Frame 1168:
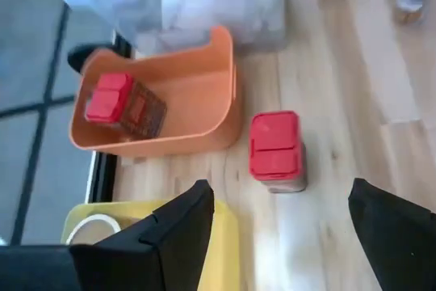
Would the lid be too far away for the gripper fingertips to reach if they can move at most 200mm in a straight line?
Yes.
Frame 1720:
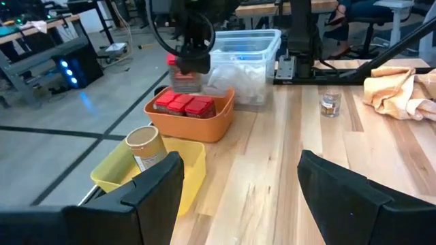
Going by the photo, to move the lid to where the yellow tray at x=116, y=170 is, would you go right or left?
Left.
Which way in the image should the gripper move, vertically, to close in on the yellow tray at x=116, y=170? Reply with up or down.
Down.
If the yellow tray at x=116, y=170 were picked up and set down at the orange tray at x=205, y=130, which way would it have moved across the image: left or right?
Right.
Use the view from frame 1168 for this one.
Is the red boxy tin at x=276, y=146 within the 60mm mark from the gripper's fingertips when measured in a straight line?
No.
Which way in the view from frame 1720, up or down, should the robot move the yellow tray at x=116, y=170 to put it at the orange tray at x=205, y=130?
Up.
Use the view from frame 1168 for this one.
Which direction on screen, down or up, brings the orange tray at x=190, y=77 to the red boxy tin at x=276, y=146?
Down.
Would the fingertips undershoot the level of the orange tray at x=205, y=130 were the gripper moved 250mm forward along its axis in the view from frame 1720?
Yes.
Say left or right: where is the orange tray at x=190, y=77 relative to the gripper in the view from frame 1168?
Left.
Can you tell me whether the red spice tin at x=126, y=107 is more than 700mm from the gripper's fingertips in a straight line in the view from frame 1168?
No.
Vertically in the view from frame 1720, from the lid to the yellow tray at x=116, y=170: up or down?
Down.
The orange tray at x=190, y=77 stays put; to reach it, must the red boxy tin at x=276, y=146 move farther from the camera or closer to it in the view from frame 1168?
Farther.
